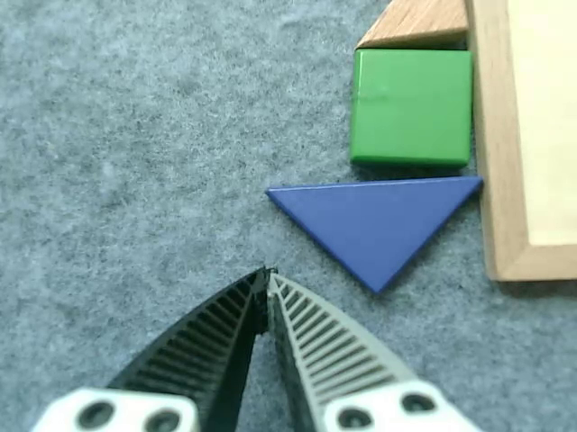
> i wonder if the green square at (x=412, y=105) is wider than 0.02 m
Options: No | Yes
Yes
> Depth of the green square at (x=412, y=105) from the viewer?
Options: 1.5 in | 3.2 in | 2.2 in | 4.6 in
4.6 in
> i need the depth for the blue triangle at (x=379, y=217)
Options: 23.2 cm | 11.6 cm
11.6 cm
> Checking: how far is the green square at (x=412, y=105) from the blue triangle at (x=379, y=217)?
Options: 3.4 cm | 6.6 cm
3.4 cm
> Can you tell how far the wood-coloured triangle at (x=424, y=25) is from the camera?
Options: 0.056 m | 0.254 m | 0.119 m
0.119 m
